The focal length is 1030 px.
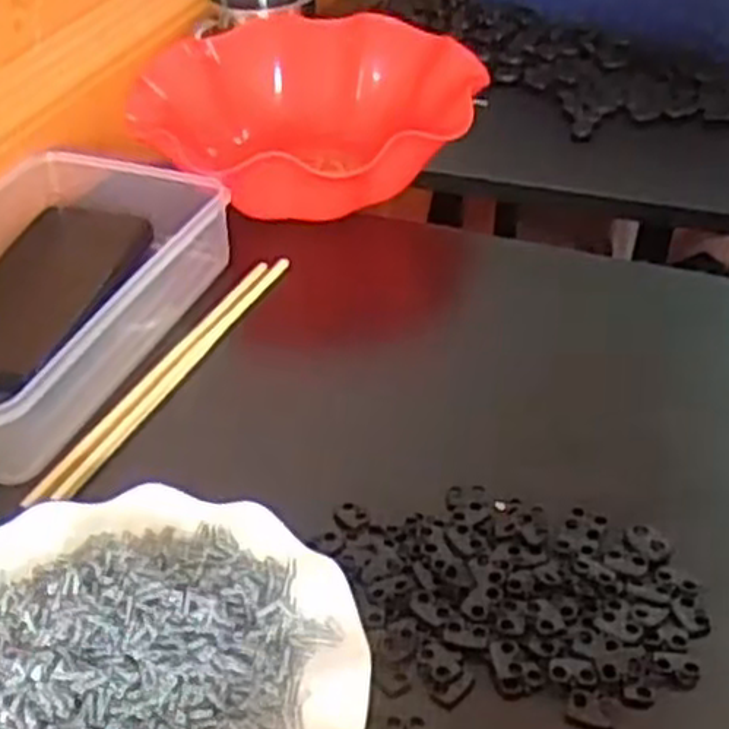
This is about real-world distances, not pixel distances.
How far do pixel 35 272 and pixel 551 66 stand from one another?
1.417ft

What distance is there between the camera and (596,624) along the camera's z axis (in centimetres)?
40.9

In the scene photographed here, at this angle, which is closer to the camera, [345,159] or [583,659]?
[583,659]

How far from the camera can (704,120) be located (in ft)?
2.518

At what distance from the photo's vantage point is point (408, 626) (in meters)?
0.412

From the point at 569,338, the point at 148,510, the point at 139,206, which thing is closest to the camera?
the point at 148,510

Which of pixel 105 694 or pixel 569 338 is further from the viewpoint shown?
pixel 569 338

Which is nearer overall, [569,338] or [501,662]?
[501,662]

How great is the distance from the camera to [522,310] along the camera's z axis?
617 millimetres

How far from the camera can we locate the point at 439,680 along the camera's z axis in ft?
1.283

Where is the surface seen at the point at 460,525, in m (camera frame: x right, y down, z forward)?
(0.042, 0.071, 0.451)

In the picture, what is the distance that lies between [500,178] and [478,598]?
0.371 m

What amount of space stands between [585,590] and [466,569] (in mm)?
48

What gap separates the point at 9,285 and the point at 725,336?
17.15 inches

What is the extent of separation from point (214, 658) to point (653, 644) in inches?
6.77

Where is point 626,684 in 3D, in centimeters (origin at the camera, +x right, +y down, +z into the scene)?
(9.8, 12.1, 38.9)

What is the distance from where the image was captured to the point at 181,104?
0.731m

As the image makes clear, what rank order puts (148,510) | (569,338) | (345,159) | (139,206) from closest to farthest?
(148,510) → (569,338) → (139,206) → (345,159)

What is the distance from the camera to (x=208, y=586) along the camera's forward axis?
403 mm

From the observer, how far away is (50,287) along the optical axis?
26.14 inches

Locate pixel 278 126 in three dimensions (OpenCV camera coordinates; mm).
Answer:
(-63, -171, 756)

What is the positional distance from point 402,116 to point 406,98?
0.040ft

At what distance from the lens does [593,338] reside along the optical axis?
0.594m
